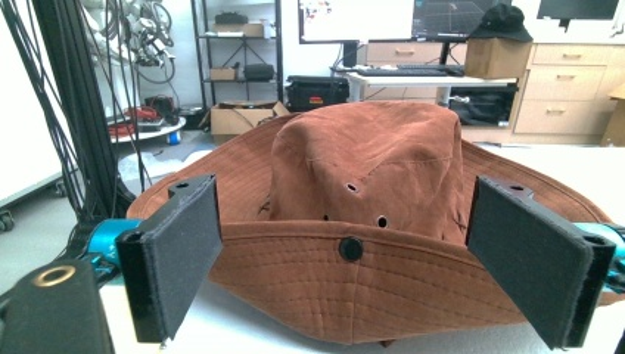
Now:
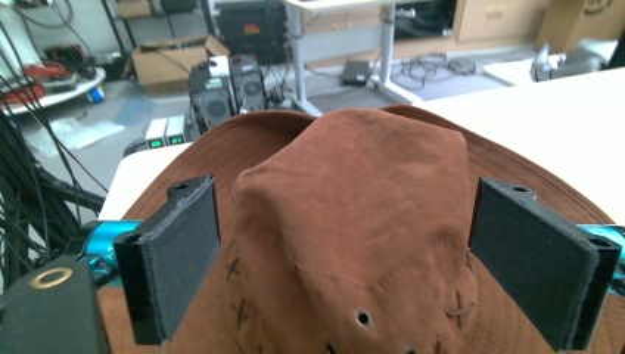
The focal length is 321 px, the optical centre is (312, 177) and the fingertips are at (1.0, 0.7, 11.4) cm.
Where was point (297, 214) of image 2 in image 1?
[318, 133]
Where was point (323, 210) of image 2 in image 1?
[338, 137]
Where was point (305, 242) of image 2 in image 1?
[321, 146]
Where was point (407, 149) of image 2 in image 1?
[410, 116]
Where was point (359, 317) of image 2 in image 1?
[348, 186]
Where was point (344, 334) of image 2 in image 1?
[336, 192]
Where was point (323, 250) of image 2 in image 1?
[333, 151]
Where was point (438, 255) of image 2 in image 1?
[417, 169]
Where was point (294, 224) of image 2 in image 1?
[315, 138]
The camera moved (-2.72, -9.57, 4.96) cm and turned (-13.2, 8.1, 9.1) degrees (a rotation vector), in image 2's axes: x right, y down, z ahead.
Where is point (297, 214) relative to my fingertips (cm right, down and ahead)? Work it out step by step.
Same point in image 1: (318, 133)
Lens distortion: small
Without the rotation = (318, 133) rotated by (13.2, -8.1, -9.1) degrees = (258, 56)
Shift in y = 56 - 214 = -158 px
Pixels from centre = 56 - 177 = -121 px
Depth = (focal length × move down - pixels from centre × move ahead) / shift = (321 × (-9.57) - (-121) × 4.96) / (-158) = (-3071.97 - (-600.16)) / (-158) = -2471.81 / (-158) = 15.6 cm
Right of the camera = (x - centre x) × depth / focal length = (297 - 312) × 15.6 / 321 = -0.7 cm
Down from the camera = (y - centre y) × depth / focal length = (214 - 177) × 15.6 / 321 = 1.8 cm
Offset = (right, down, depth) - fingertips = (-0.7, 1.8, 15.6) - (1.0, 0.7, 11.4) = (-1.7, 1.1, 4.2) cm
Would the fingertips close on that exact spot? no
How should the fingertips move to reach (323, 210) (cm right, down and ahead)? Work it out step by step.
Same point in image 1: (338, 137)
Lens distortion: small
Without the rotation = (338, 137) rotated by (13.2, -8.1, -9.1) degrees = (280, 58)
Shift in y = 58 - 210 = -152 px
Pixels from centre = 58 - 177 = -119 px
Depth = (focal length × move down - pixels from centre × move ahead) / shift = (321 × (-9.57) - (-119) × 4.96) / (-152) = (-3071.97 - (-590.24)) / (-152) = -2481.73 / (-152) = 16.3 cm
Right of the camera = (x - centre x) × depth / focal length = (323 - 312) × 16.3 / 321 = 0.6 cm
Down from the camera = (y - centre y) × depth / focal length = (210 - 177) × 16.3 / 321 = 1.7 cm
Offset = (right, down, depth) - fingertips = (0.6, 1.7, 16.3) - (1.0, 0.7, 11.4) = (-0.4, 1.0, 4.9) cm
Would the fingertips close on that exact spot? no
